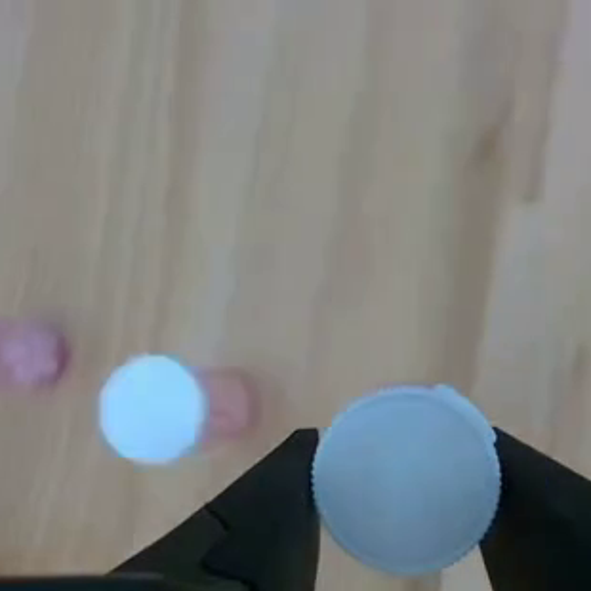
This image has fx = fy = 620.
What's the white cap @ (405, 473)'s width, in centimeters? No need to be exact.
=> 3
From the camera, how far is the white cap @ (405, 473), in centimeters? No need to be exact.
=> 8
